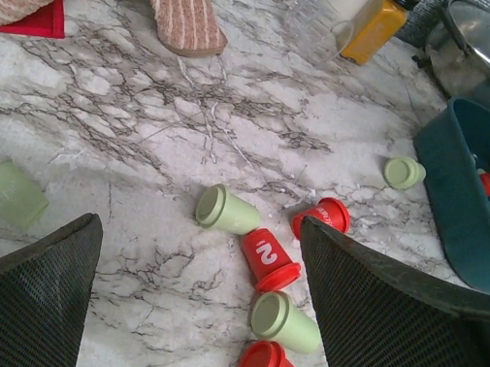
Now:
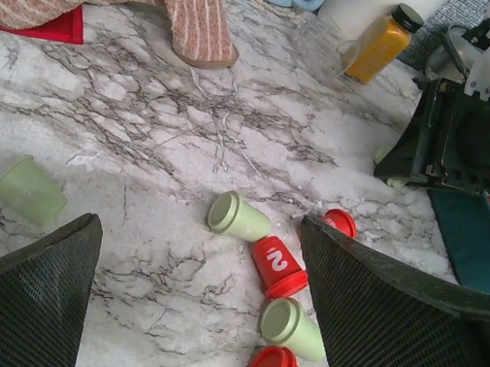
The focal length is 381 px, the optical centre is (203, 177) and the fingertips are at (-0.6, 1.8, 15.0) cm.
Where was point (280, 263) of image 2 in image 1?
[270, 256]
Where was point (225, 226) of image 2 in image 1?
[212, 220]
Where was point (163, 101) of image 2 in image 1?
[149, 93]
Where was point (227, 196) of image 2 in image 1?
[214, 190]
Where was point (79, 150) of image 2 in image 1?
[61, 149]
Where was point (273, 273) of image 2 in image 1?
[262, 266]
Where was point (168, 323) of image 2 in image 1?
[156, 321]
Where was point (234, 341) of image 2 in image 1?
[224, 336]
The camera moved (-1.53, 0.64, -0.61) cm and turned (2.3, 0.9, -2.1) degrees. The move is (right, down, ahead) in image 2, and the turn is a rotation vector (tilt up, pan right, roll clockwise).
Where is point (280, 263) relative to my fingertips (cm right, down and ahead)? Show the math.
Match in image 1: (270, 256)
Lens distortion: small
With the camera's turn undone = (270, 256) rotated by (-2.3, -0.9, 2.1) degrees = (261, 274)
Disparity in x = 261 - 280 = -19 px
Pixels from centre = 261 - 203 = 58 px
Depth = (focal length * move right - pixels from centre * move ahead) / disparity = (381 * (-1.53) - 58 * (-0.61)) / (-19) = (-582.93 - (-35.38)) / (-19) = -547.55 / (-19) = 28.8 cm
Right of the camera = (x - centre x) * depth / focal length = (280 - 203) * 28.8 / 381 = 5.8 cm
Down from the camera = (y - centre y) * depth / focal length = (263 - 177) * 28.8 / 381 = 6.5 cm
From the fingertips = (right, down, depth) - fingertips = (5.8, 6.5, 28.8) - (-0.6, 1.8, 15.0) = (6.4, 4.7, 13.8) cm
Between the fingers? no
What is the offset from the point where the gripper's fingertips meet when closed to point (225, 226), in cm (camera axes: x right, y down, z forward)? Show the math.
Match in image 1: (212, 220)
Lens distortion: small
With the camera's turn undone = (212, 220) rotated by (-2.3, -0.9, 2.1) degrees = (204, 236)
Disparity in x = 204 - 225 = -21 px
Pixels from centre = 204 - 203 = 1 px
Depth = (focal length * move right - pixels from centre * move ahead) / disparity = (381 * (-1.53) - 1 * (-0.61)) / (-21) = (-582.93 - (-0.61)) / (-21) = -582.32 / (-21) = 27.7 cm
Right of the camera = (x - centre x) * depth / focal length = (225 - 203) * 27.7 / 381 = 1.6 cm
Down from the camera = (y - centre y) * depth / focal length = (226 - 177) * 27.7 / 381 = 3.6 cm
From the fingertips = (right, down, depth) - fingertips = (1.6, 3.6, 27.7) - (-0.6, 1.8, 15.0) = (2.2, 1.8, 12.7) cm
Between the fingers? no
